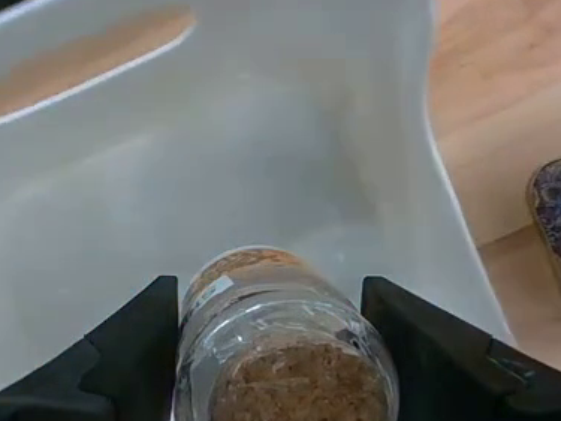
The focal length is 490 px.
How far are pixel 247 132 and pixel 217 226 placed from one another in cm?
3.3

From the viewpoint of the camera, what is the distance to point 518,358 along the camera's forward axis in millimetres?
72

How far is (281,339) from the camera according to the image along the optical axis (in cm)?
7.5

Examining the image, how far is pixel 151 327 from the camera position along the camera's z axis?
78mm

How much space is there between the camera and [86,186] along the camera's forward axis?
0.159 metres

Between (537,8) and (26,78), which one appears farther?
(537,8)

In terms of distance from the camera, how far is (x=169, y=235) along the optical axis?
0.161m

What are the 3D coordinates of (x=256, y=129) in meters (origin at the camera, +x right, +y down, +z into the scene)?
(-0.008, -0.027, 0.163)

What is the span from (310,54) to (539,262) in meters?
0.104

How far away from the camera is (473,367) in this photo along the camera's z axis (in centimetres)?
6.8

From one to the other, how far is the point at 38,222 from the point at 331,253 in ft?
0.328

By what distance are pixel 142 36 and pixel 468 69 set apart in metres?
0.113

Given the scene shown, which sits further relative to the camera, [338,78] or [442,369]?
[338,78]

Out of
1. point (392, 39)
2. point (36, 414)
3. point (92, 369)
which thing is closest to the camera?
point (36, 414)

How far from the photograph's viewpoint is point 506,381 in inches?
2.56

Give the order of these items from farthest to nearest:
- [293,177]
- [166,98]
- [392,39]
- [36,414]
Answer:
1. [293,177]
2. [166,98]
3. [392,39]
4. [36,414]

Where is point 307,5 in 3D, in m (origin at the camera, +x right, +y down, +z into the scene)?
(0.005, -0.044, 0.104)

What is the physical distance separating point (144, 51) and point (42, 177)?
6.4 cm

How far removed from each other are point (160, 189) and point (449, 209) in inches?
3.63

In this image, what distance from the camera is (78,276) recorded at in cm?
15.9

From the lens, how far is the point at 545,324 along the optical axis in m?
0.171

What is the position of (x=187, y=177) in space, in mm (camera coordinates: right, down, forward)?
(-32, -11, 161)

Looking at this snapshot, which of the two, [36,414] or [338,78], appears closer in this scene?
[36,414]
